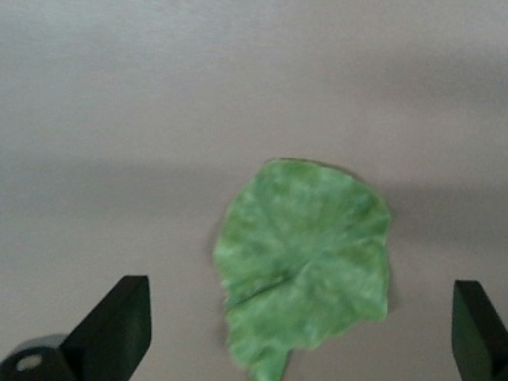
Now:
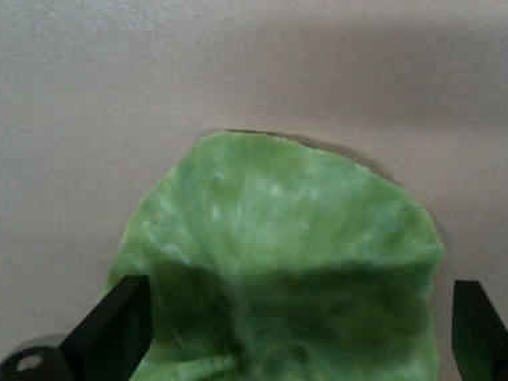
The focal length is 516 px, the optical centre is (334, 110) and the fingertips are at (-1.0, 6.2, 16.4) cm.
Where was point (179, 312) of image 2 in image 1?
[256, 252]
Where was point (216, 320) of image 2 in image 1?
[275, 255]
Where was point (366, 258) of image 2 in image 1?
[351, 222]
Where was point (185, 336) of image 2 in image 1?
[258, 264]
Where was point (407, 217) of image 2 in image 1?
[371, 201]
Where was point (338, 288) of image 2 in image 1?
[336, 237]
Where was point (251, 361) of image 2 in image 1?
[293, 275]
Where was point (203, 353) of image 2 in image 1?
[267, 274]
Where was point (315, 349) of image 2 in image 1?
[325, 269]
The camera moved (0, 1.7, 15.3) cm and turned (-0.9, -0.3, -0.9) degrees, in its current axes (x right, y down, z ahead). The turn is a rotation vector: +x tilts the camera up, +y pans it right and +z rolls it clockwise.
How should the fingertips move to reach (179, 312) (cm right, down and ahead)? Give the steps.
Same point in image 1: (256, 252)
Lens distortion: small
Corrected for the turn = (256, 252) rotated by (0.9, 0.3, 0.9) degrees = (257, 242)
Shift in x = 257 - 179 = 78 px
Pixels from centre = 257 - 334 = -77 px
Depth = (focal length * move right - pixels from centre * move ahead) / shift = (516 * 0 - (-77) * 15.3) / 78 = (0 - (-1178.1)) / 78 = 1178.1 / 78 = 15.1 cm
Right of the camera = (x - centre x) * depth / focal length = (179 - 334) * 15.1 / 516 = -4.5 cm
Down from the camera = (y - centre y) * depth / focal length = (312 - 110) * 15.1 / 516 = 5.9 cm
From the fingertips = (right, down, depth) - fingertips = (-4.5, 5.9, 15.1) - (-1.0, 6.2, 16.4) = (-3.5, -0.3, -1.3) cm
Between the fingers? maybe
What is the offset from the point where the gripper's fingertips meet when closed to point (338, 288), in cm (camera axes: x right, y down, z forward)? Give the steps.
Same point in image 1: (336, 237)
Lens distortion: small
Corrected for the turn = (336, 237) rotated by (0.9, 0.3, 0.9) degrees = (337, 228)
Shift in y = 228 - 288 = -60 px
Pixels from centre = 228 - 110 = 118 px
Depth = (focal length * move down - pixels from centre * move ahead) / shift = (516 * 1.7 - 118 * 15.3) / (-60) = (877.2 - 1805.4) / (-60) = -928.2 / (-60) = 15.5 cm
Right of the camera = (x - centre x) * depth / focal length = (338 - 334) * 15.5 / 516 = 0.1 cm
Down from the camera = (y - centre y) * depth / focal length = (288 - 110) * 15.5 / 516 = 5.3 cm
From the fingertips = (right, down, depth) - fingertips = (0.1, 5.3, 15.5) - (-1.0, 6.2, 16.4) = (1.1, -0.9, -0.9) cm
Between the fingers? yes
